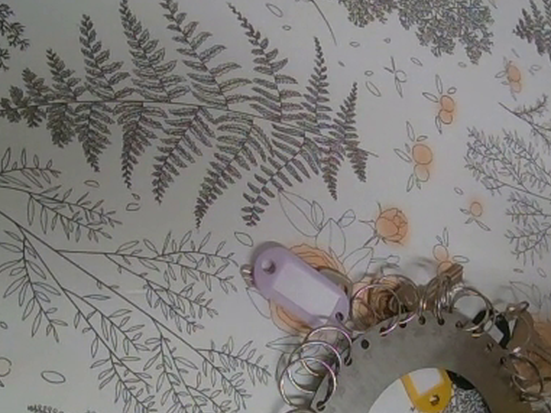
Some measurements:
**The arm nudges the lilac tag located at 298,285 directly toward the yellow tag located at 428,393. In which image direction does the lilac tag located at 298,285 move, left or right?**
right

**Which way must the camera pan, right or left, for the yellow tag located at 428,393 to arrive at the middle of the frame?**
right

